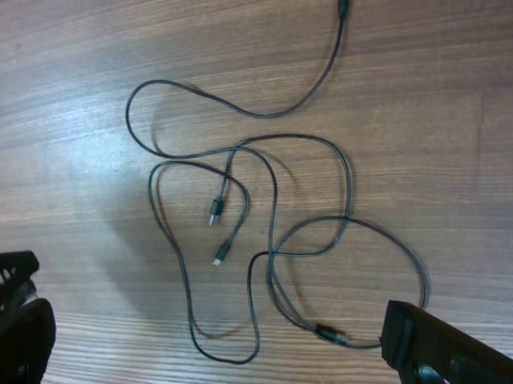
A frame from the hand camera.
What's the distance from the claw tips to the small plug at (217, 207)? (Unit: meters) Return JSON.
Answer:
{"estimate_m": 0.287}
